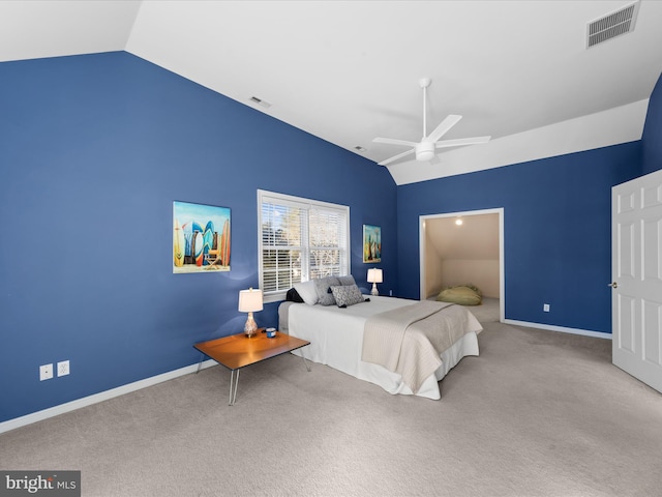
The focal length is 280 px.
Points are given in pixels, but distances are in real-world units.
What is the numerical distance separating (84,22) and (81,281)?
2037 millimetres

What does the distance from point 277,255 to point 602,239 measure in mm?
4923

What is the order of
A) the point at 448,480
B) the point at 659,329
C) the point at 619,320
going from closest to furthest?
the point at 448,480, the point at 659,329, the point at 619,320

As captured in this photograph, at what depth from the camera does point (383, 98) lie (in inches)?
137

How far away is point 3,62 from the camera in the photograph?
209 centimetres

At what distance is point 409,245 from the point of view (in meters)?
6.29

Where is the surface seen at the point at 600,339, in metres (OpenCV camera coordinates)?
(4.01, 1.35, 4.12)

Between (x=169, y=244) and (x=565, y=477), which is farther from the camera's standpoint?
(x=169, y=244)

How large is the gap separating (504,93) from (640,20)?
1155 millimetres

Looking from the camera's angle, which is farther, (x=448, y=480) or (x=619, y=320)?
(x=619, y=320)

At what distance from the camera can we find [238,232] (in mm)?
3510

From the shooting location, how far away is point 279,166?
158 inches

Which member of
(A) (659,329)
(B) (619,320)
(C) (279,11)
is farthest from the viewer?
(B) (619,320)

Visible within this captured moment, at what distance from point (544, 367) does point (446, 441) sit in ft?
6.68

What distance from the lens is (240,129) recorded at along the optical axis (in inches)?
141

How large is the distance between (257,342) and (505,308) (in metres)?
4.52

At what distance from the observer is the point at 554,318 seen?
4602 mm

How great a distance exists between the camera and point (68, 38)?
217cm

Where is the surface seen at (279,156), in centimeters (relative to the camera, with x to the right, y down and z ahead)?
(-74, -132, 401)

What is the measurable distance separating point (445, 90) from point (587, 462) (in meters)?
3.55

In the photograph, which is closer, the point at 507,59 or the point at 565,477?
the point at 565,477

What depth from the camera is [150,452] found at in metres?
1.85

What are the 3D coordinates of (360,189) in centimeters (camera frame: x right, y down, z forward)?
(58, -115, 544)
